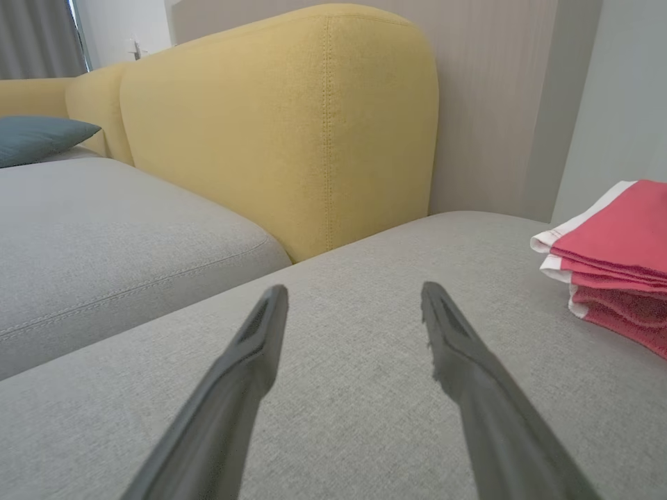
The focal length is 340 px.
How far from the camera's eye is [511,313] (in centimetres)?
27.1

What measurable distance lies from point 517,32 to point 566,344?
54.2 cm

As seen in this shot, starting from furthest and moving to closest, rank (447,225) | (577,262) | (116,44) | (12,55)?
1. (12,55)
2. (116,44)
3. (447,225)
4. (577,262)

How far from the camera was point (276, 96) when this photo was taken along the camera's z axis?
0.54 m

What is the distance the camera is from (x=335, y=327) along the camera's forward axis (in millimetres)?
260

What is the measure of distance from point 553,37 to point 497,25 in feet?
0.31

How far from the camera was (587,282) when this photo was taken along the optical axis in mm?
233

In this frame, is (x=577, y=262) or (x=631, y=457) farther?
(x=577, y=262)

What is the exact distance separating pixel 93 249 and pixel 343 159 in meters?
0.37

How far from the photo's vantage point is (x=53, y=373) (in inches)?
9.44

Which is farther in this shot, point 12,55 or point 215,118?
point 12,55

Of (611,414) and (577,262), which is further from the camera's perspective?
(577,262)

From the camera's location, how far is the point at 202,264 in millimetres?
486

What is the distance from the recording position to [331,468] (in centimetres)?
15.7

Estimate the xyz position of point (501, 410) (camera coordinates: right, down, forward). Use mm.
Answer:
(32, 30, 61)

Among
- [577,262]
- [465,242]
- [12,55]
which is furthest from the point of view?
[12,55]

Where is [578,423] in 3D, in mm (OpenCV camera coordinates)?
(137, 97, 175)

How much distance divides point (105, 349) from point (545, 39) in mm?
703

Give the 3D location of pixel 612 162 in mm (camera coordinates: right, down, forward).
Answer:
(591, -188, 679)

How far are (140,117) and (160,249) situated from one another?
2.725ft

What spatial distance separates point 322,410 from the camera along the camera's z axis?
188mm

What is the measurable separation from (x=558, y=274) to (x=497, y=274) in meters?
0.08

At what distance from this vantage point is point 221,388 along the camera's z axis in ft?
0.23
